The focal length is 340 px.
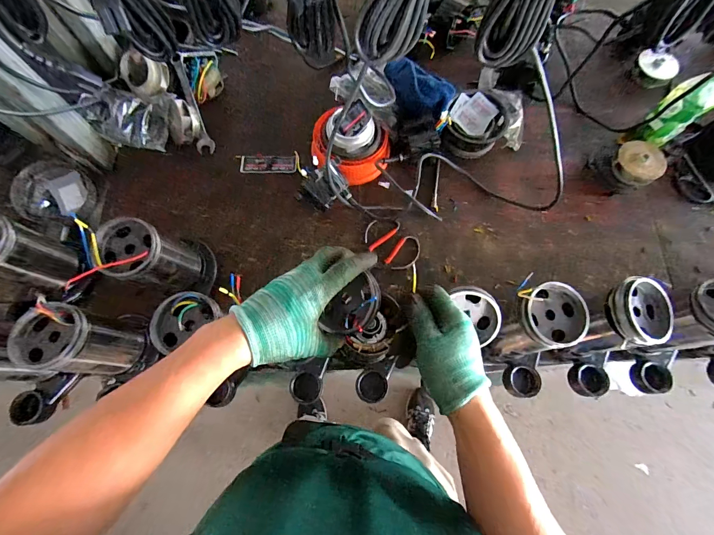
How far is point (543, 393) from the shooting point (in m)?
1.356

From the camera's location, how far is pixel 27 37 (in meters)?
0.429

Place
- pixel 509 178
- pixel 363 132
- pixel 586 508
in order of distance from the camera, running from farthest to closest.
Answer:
pixel 586 508
pixel 509 178
pixel 363 132

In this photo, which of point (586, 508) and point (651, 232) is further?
point (586, 508)

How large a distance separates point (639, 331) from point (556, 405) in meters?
1.062

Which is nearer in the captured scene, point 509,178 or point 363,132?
point 363,132

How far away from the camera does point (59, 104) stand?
1.990 ft

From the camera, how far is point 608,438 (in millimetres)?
1286

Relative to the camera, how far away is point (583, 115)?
0.803 meters

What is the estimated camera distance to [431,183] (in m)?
0.728

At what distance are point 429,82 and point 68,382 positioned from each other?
863 millimetres

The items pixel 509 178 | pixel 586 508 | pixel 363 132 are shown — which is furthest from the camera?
pixel 586 508

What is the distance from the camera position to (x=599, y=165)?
0.718m

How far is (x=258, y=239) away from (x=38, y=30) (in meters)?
0.416

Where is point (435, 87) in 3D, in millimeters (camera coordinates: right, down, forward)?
(156, -360, 679)

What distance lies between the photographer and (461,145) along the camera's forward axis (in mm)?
716

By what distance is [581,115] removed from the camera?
2.642 feet

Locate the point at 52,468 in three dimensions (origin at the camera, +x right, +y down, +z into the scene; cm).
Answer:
(-24.3, 16.1, 27.2)

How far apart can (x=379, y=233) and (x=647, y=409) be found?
1.365 m

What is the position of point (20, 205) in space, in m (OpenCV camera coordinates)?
(-0.663, -0.123, 0.670)

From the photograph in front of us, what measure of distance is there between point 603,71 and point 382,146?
58.3 cm

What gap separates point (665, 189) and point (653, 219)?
0.071 m
